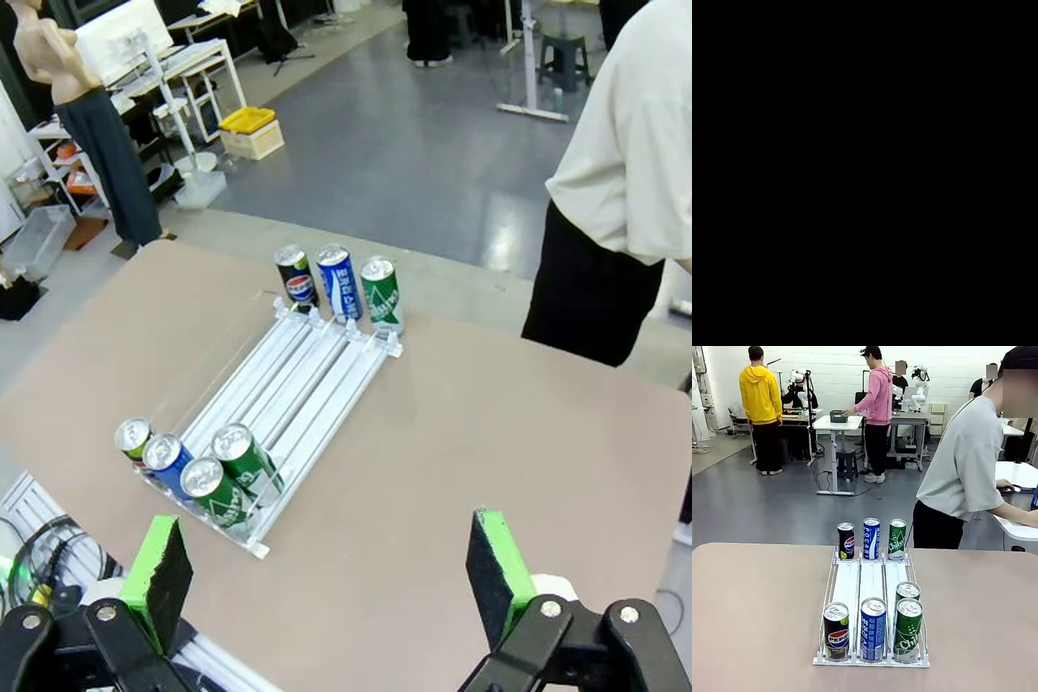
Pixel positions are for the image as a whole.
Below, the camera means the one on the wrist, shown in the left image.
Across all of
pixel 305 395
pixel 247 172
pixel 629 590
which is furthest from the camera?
pixel 247 172

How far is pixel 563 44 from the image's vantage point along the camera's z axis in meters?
2.836

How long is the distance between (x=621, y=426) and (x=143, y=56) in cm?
310.2

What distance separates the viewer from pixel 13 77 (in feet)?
10.405

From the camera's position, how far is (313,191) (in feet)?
9.438

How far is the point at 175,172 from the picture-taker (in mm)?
3042

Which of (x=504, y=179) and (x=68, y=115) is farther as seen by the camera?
(x=504, y=179)

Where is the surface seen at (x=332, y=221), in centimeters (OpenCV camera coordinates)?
(-6.9, -64.0, 263.4)

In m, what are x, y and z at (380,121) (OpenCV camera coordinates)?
(0.244, -1.532, 3.349)

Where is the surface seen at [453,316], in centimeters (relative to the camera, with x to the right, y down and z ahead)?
(42.8, -11.8, 205.3)

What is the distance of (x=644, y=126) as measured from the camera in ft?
1.942

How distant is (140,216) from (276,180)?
2.949 ft

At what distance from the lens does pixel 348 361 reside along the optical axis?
2.643 feet

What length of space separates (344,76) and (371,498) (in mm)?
4292

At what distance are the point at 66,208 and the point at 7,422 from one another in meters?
2.618

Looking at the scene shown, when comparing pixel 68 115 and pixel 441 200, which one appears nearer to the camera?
pixel 68 115

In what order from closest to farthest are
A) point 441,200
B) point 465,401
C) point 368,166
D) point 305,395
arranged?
point 465,401, point 305,395, point 441,200, point 368,166

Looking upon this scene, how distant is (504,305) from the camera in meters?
2.035

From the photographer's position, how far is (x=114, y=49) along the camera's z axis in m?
2.436

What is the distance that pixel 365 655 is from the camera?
0.521m

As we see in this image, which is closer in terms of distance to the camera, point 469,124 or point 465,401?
point 465,401

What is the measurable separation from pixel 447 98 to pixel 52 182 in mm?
2946

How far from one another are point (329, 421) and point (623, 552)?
0.435 metres
